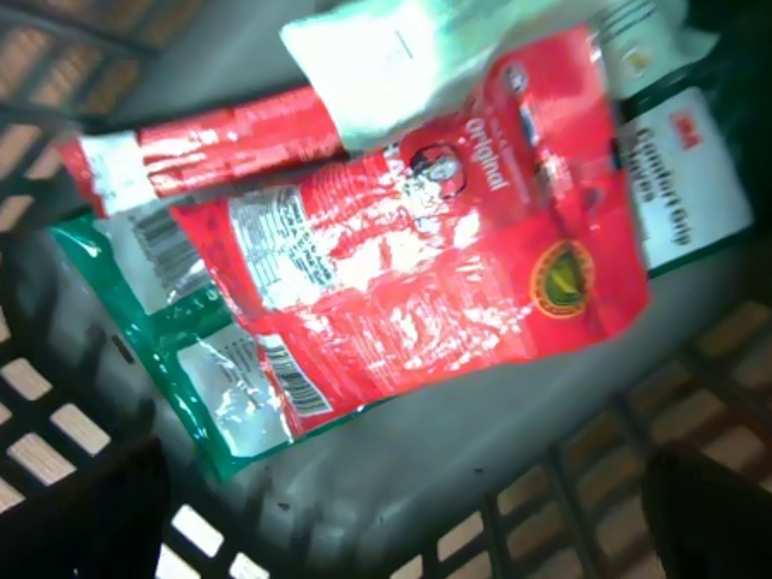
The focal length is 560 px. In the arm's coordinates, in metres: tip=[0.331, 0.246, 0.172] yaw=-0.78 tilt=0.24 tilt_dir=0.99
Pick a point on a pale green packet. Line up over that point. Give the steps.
Pale green packet: at (394, 54)
Spot straight below the gripper: (414, 300)
Offset right in the picture ≈ -0.009 m
Offset up in the picture ≈ 0.086 m
Picture right, in the arm's axes = (cos(yaw), sin(yaw)) = (cos(-0.78), sin(-0.78)) = (0.711, -0.703)
Picture up, in the arm's axes = (-sin(yaw), cos(yaw)) = (0.703, 0.711)
Move = offset right * picture right + offset up * picture up = -0.009 * (0.711, -0.703) + 0.086 * (0.703, 0.711) = (0.054, 0.067) m
Target = tip + move = (0.331, 0.246) + (0.054, 0.067) = (0.385, 0.313) m
Distance to move = sqrt(0.054^2 + 0.067^2) = 0.086 m
Lined up before moving (within 0.02 m)? 0.086 >= 0.02, so no
